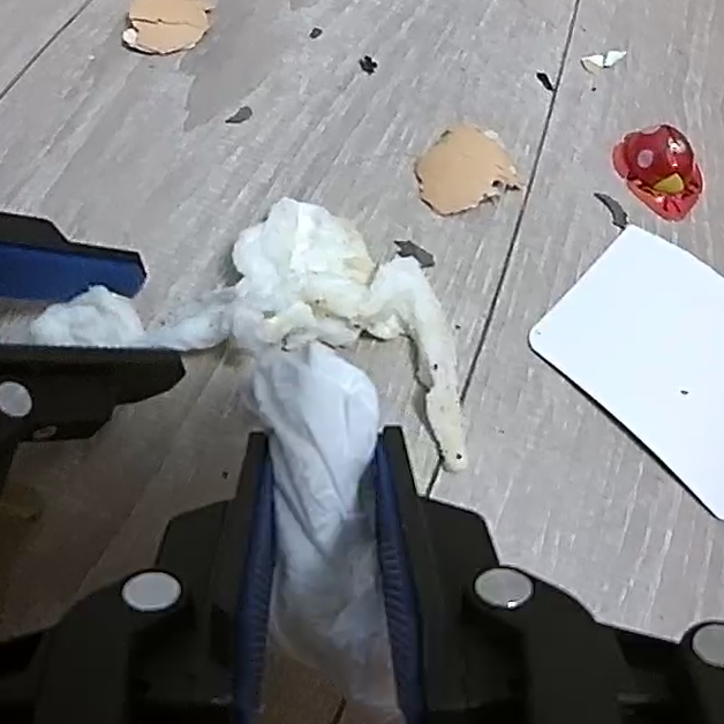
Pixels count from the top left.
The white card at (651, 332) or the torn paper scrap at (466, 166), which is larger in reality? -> white card
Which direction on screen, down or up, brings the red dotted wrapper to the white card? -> down
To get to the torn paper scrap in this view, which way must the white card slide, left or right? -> left
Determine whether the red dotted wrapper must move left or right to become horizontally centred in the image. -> left
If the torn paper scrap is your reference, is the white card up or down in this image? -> down
